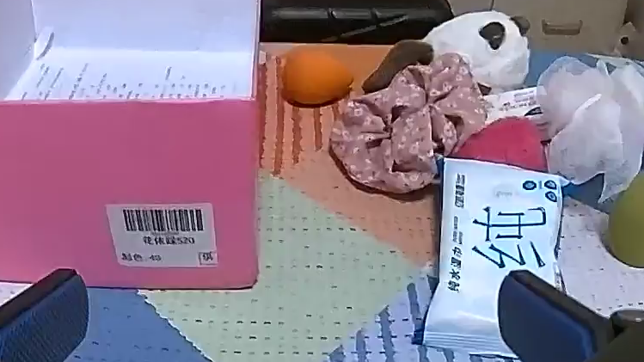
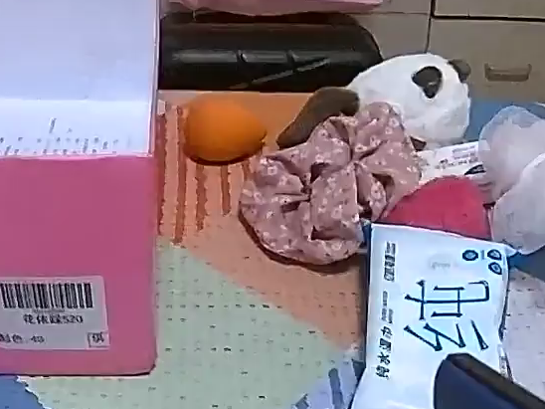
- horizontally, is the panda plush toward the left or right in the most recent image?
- Right
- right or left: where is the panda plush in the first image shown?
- Right
